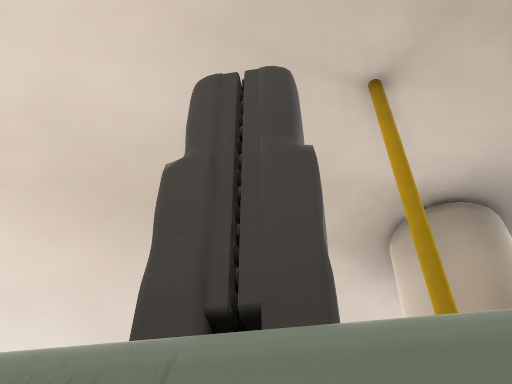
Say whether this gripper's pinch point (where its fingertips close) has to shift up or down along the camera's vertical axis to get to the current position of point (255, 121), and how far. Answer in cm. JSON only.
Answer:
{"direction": "down", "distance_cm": 2.6}

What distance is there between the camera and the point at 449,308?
12.7 centimetres

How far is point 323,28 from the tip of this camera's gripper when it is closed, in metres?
0.07

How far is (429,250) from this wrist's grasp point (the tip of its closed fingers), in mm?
78

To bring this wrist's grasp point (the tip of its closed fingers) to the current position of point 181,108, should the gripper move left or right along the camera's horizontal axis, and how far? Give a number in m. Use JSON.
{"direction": "left", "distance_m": 0.031}

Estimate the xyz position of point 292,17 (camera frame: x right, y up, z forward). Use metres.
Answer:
(0.014, 0.067, 0.184)

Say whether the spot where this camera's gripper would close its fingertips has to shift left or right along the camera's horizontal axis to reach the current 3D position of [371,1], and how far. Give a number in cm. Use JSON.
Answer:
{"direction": "right", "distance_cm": 4.5}

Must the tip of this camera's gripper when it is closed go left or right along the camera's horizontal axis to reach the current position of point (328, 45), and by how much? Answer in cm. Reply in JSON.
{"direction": "right", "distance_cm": 3.1}

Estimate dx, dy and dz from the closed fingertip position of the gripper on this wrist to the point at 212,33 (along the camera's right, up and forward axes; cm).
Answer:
(-1.5, 2.3, 6.0)

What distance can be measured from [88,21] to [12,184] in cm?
10.7

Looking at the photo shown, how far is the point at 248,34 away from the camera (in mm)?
189

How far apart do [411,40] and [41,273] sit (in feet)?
0.83

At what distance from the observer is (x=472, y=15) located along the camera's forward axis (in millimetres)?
184

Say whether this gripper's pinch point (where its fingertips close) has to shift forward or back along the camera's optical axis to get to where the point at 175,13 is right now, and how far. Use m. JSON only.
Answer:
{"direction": "forward", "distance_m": 0.054}

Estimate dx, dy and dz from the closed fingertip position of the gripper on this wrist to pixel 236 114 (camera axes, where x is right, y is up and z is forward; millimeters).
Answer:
(-2, -24, -34)

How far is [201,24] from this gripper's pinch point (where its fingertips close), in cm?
6.6

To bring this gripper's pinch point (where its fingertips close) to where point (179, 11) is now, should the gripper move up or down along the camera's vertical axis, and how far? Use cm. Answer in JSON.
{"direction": "up", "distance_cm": 2.9}

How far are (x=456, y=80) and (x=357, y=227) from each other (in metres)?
0.10

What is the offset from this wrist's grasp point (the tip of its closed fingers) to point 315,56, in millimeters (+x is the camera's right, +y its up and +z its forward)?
(26, 16, 67)

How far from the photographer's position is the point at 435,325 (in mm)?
42
